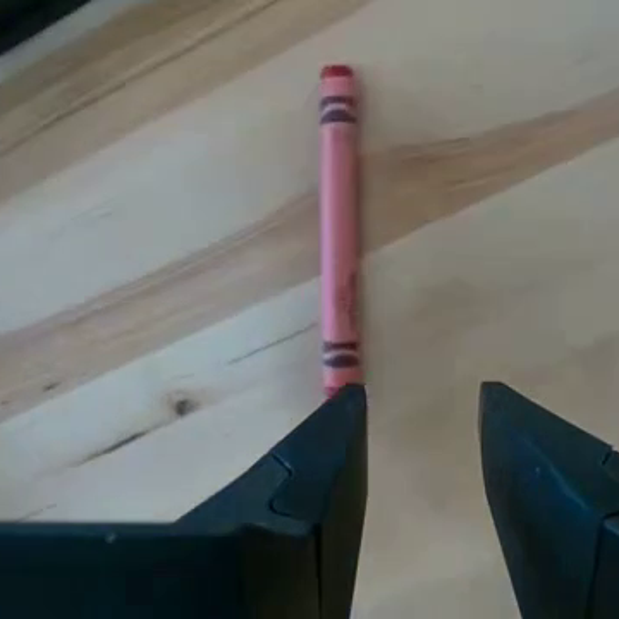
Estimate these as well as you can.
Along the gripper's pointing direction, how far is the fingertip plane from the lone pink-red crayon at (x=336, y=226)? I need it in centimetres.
That'd be 4.2 cm.
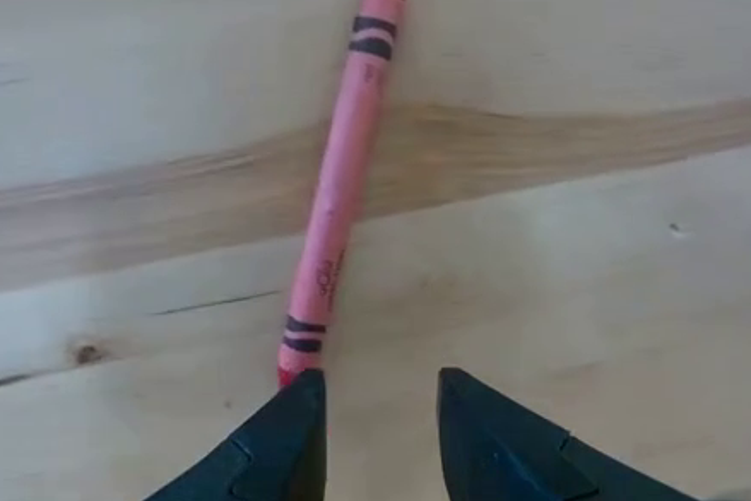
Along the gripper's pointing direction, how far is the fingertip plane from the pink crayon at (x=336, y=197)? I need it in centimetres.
That'd be 1.7 cm.
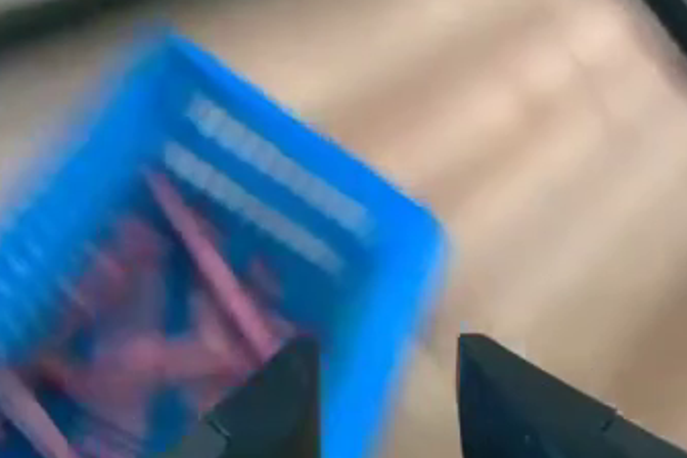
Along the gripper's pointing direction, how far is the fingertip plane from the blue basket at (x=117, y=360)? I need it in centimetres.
That'd be 8.9 cm.
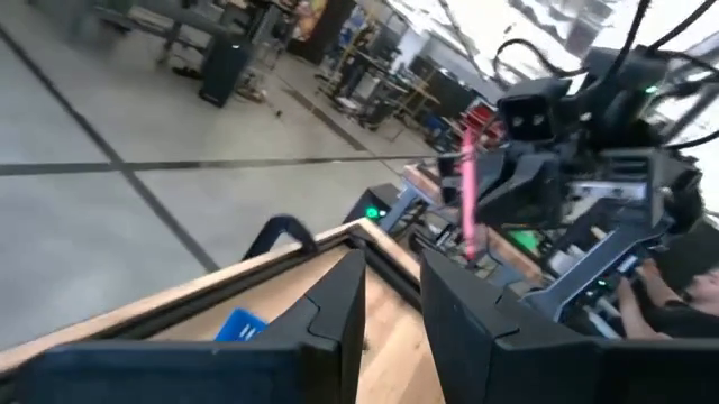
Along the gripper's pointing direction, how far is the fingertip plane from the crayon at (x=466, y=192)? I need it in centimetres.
That'd be 15.2 cm.
